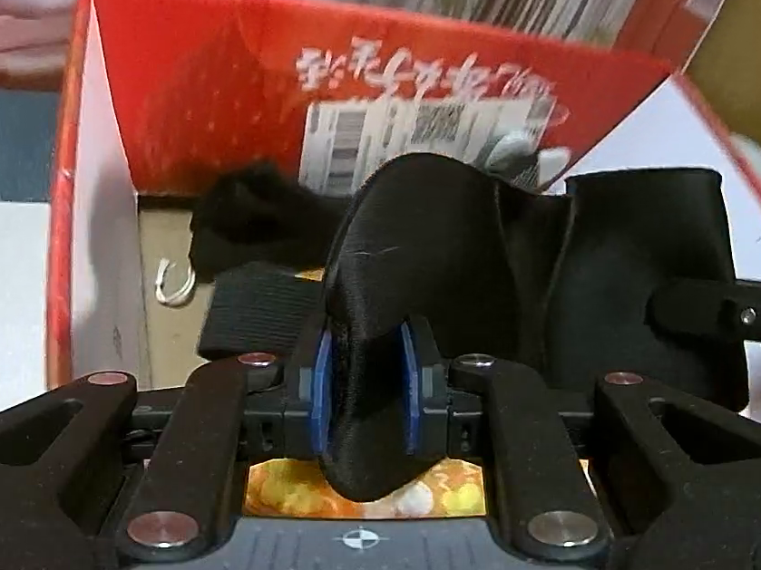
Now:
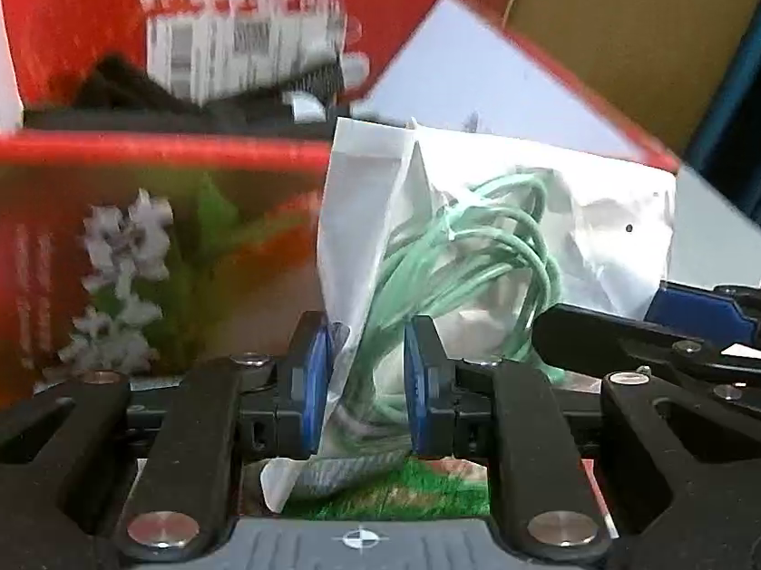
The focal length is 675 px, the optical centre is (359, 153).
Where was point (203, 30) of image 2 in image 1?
[379, 116]
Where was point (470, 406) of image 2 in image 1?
on the gripper
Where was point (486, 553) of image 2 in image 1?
on the gripper
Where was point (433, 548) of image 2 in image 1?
on the gripper
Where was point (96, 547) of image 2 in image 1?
on the gripper
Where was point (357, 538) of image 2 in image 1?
on the gripper
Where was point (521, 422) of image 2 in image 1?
on the gripper
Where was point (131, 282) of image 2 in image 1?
out of view
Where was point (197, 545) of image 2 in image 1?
on the gripper
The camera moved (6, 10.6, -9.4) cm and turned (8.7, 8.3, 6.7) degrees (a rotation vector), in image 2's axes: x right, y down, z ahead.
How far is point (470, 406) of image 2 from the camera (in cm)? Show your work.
Same point in image 1: it moves with the camera, so can't triangulate
Depth ≈ 9.5 cm
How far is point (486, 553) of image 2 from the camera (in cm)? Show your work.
Same point in image 1: it moves with the camera, so can't triangulate
Depth ≈ 5.5 cm
